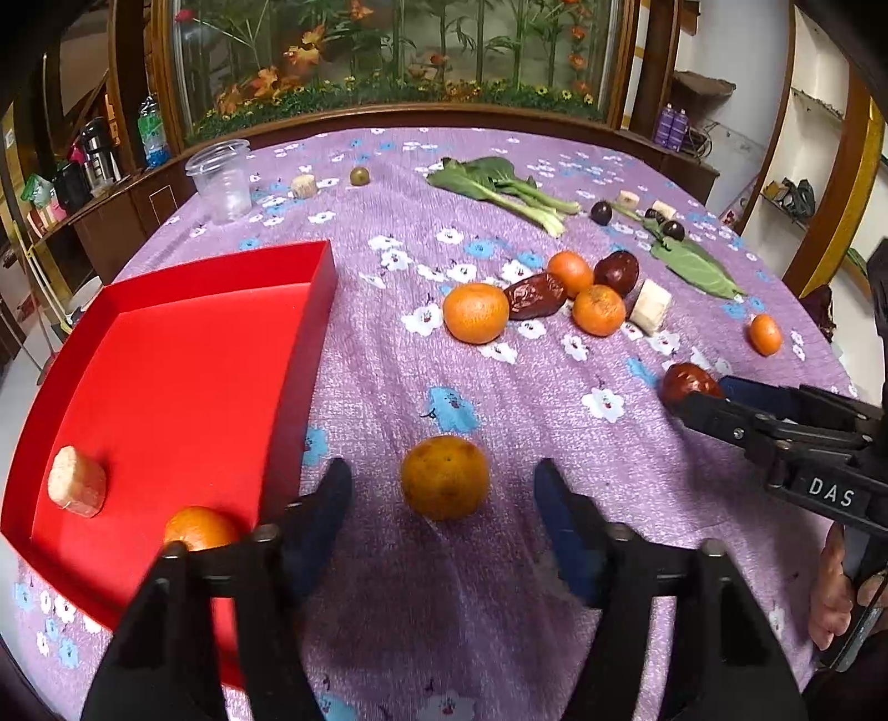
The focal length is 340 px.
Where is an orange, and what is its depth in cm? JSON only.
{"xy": [445, 484], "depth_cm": 11.3}
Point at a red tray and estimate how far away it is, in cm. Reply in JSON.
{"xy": [167, 355], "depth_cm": 17.5}
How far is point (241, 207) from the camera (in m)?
0.299
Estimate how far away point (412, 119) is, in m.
0.975
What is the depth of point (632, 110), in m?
1.063
